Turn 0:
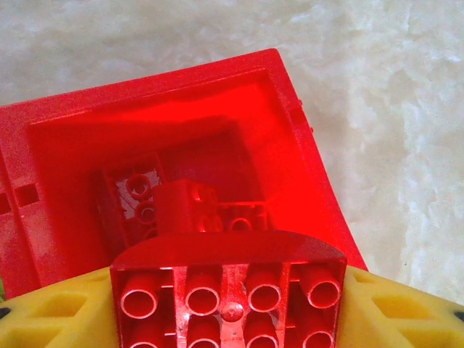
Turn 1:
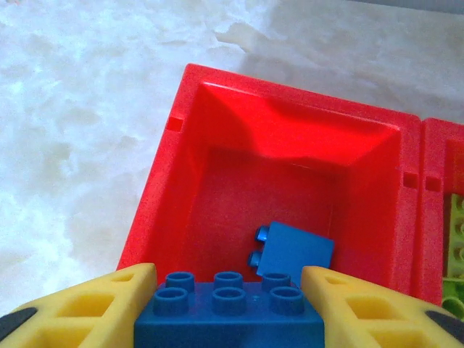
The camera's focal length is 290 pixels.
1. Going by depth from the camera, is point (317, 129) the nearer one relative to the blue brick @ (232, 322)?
no
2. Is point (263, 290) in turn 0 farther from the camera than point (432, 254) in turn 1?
no
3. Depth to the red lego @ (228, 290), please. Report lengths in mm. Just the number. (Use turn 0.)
71
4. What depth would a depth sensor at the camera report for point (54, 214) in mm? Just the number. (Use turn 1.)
200
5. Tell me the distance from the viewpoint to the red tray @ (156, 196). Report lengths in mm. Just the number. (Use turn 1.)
124
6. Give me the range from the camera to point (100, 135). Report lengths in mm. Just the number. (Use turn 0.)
127
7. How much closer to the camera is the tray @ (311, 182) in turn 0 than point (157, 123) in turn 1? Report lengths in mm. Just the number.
96
